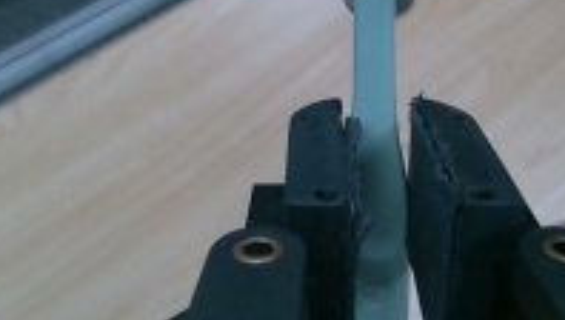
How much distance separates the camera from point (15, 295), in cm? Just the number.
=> 33.7
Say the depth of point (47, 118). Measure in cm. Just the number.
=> 39.9
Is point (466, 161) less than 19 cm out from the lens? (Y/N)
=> Y
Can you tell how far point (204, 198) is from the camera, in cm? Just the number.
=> 35.5
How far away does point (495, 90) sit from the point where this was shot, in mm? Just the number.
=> 371
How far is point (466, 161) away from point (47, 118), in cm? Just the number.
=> 36.0
